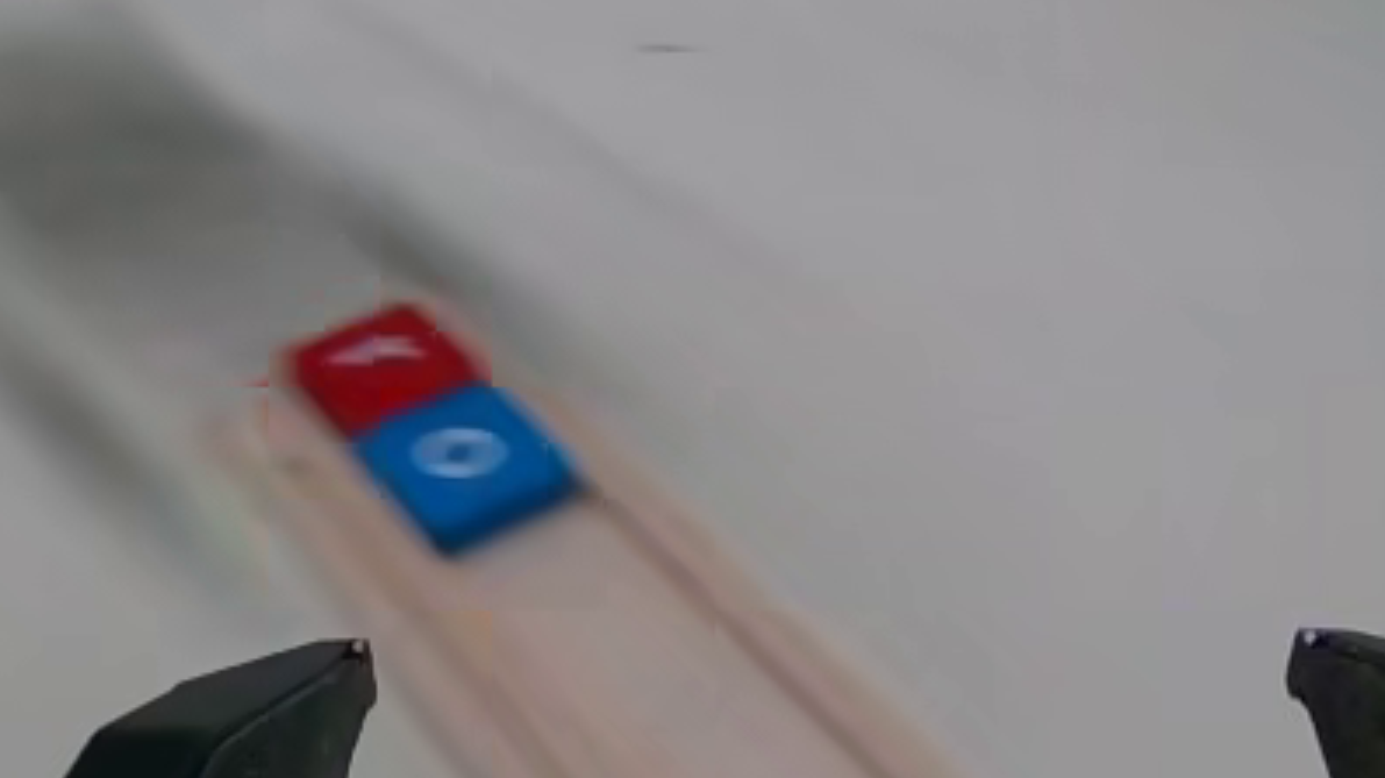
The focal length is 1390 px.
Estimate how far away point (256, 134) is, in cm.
34.8
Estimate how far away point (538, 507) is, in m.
0.252
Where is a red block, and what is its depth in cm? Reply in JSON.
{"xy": [392, 361], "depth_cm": 27.1}
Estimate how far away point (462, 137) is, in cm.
35.2
